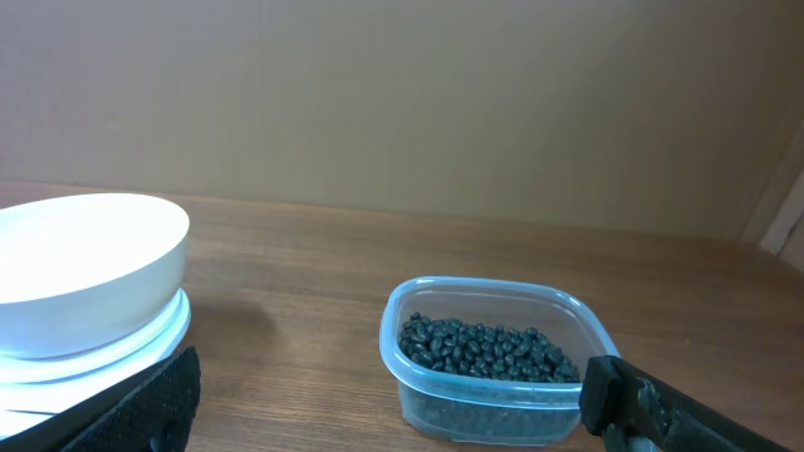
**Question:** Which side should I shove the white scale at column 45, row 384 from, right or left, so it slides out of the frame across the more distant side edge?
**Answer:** left

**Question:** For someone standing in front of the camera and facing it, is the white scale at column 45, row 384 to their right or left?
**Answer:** right

